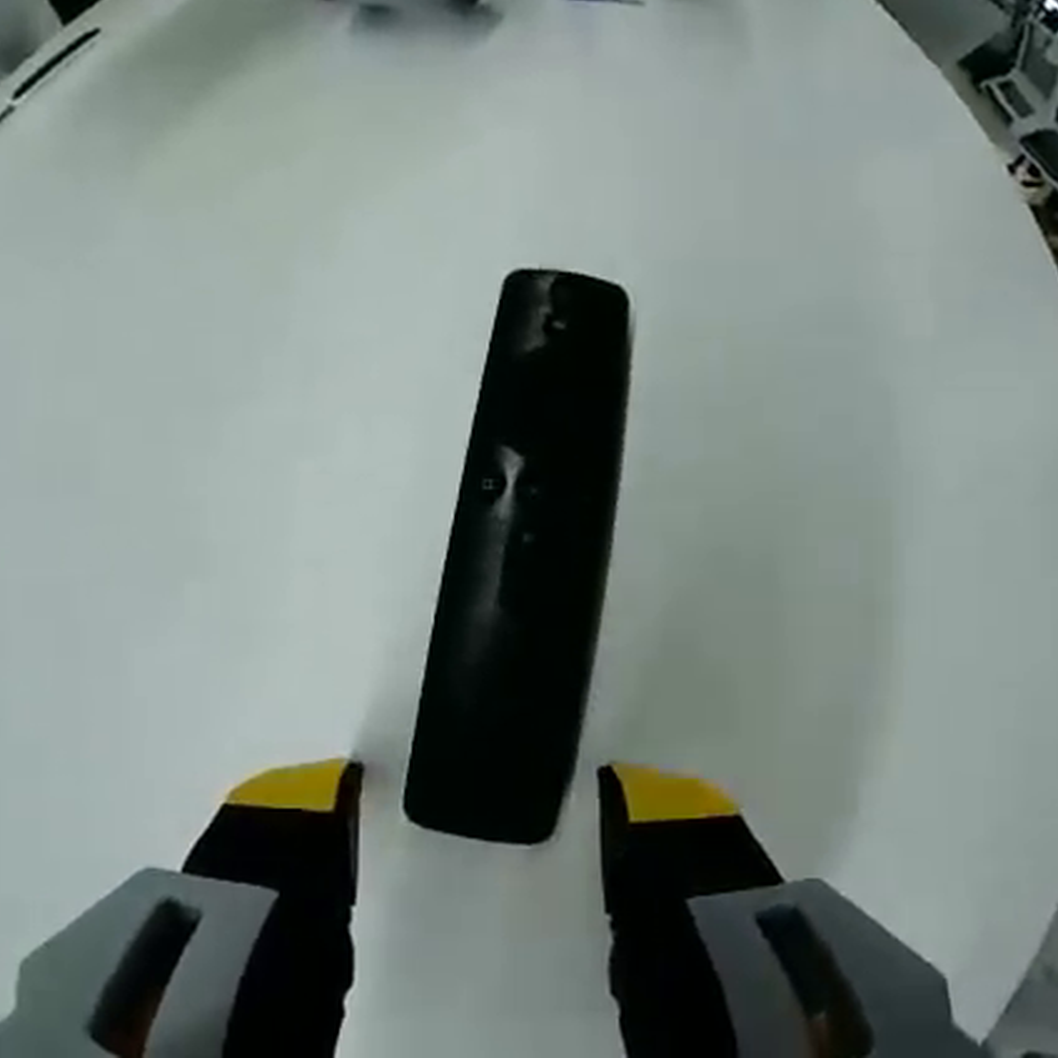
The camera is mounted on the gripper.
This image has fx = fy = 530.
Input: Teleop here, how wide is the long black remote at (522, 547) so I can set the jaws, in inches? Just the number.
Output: 1.6
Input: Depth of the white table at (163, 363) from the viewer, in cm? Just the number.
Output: 15.8
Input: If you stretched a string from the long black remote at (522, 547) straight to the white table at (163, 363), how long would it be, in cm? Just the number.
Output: 14.1
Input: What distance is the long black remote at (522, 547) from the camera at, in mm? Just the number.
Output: 130
